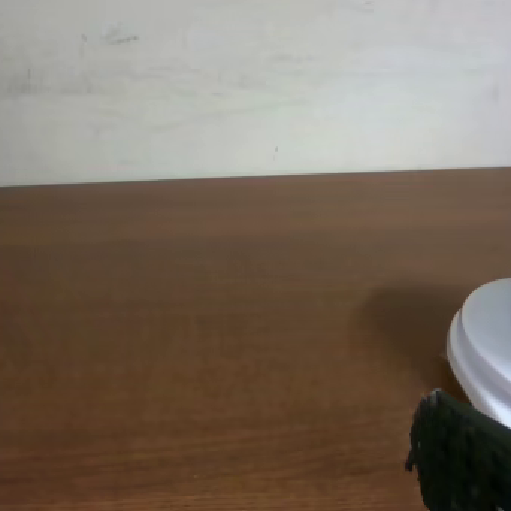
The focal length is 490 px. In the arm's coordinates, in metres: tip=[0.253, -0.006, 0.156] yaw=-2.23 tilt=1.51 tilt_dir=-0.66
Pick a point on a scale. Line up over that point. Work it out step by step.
Scale: at (489, 377)
Spot straight below the gripper: below the picture
Error right in the picture: about 0.170 m
Error up in the picture: about 0.142 m
Picture right, in the arm's axes = (cos(yaw), sin(yaw)) = (cos(-2.23), sin(-2.23)) = (-0.612, -0.790)
Picture up, in the arm's axes = (-sin(yaw), cos(yaw)) = (0.790, -0.612)
Move = error right * picture right + error up * picture up = 0.170 * (-0.612, -0.790) + 0.142 * (0.790, -0.612) = (0.008, -0.221) m
New position = tip + move = (0.253, -0.006) + (0.008, -0.221) = (0.261, -0.227) m
Distance to move = sqrt(0.008^2 + (-0.221)^2) = 0.221 m
Lined up before moving (within 0.02 m)? 0.221 >= 0.02, so no
